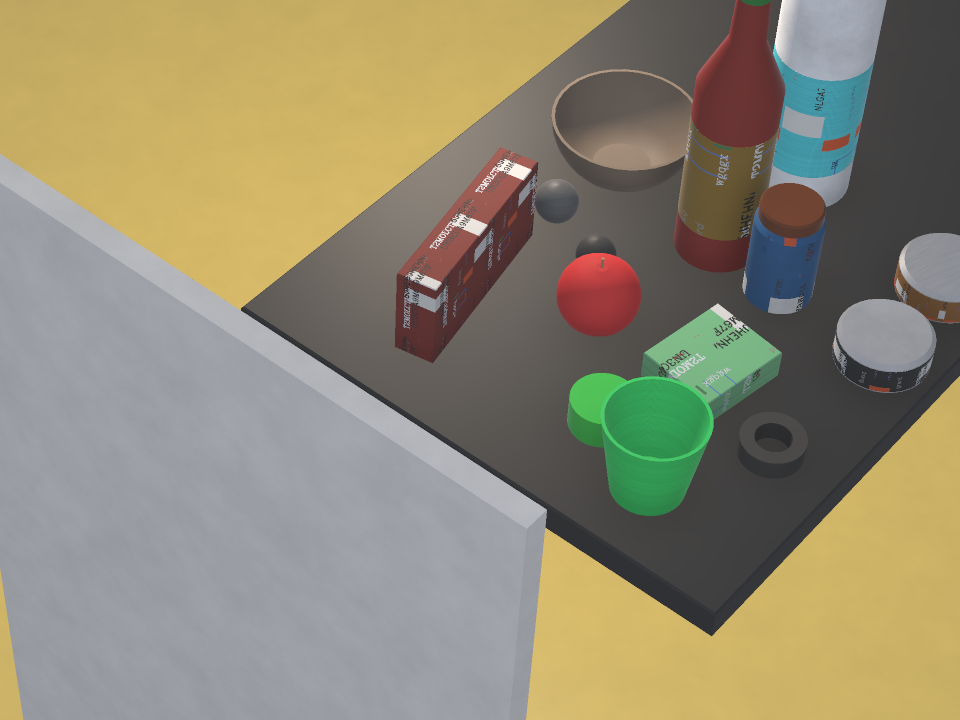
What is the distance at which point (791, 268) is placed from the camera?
7.118 ft

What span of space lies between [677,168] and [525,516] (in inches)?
30.73

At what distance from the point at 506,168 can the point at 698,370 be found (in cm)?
24.7

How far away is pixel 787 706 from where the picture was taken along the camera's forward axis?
2.815 metres

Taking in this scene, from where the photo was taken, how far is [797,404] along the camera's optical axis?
2.148 meters

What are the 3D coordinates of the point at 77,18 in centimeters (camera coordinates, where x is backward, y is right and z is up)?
(-355.6, -56.3, 47.8)

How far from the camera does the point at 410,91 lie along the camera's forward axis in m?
3.483

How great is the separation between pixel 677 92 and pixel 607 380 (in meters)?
0.345

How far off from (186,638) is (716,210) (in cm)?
60.0

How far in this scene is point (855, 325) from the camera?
7.104ft

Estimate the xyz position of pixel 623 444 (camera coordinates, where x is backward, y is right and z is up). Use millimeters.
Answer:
(-2078, 117, -69)

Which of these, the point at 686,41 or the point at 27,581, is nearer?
the point at 27,581

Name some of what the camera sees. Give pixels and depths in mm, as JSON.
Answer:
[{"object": "bowl", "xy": [622, 128], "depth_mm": 2360}, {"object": "cup", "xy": [653, 432], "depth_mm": 2080}]

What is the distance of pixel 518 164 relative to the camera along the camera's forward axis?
7.225 feet

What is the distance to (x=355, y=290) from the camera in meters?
2.216

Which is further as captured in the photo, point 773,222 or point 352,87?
point 352,87

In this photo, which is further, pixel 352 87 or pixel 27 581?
pixel 352 87

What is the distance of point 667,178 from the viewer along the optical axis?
2.282 metres
